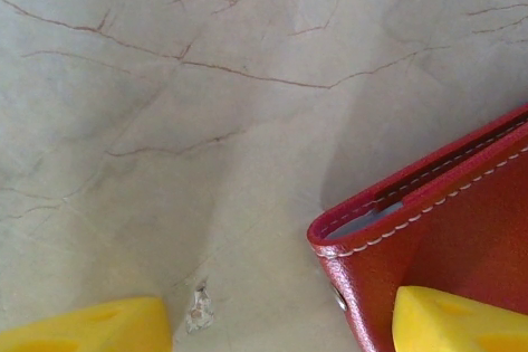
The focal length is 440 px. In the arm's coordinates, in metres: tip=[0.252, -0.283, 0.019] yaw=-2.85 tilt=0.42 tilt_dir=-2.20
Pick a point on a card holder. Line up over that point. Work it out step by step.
Card holder: at (515, 216)
Going straight down, the gripper lands at: (267, 297)
Gap right in the picture: about 0.049 m
Gap up in the picture: about 0.019 m
Picture right, in the arm's axes = (cos(yaw), sin(yaw)) = (cos(-2.85), sin(-2.85)) = (-0.958, -0.287)
Picture up, in the arm's axes = (-sin(yaw), cos(yaw)) = (0.287, -0.958)
Move = gap right * picture right + gap up * picture up = 0.049 * (-0.958, -0.287) + 0.019 * (0.287, -0.958) = (-0.041, -0.032) m
New position = tip + move = (0.252, -0.283) + (-0.041, -0.032) = (0.211, -0.315) m
Distance to move = sqrt((-0.041)^2 + (-0.032)^2) = 0.052 m
Already lined up (within 0.02 m)? 0.052 >= 0.02, so no
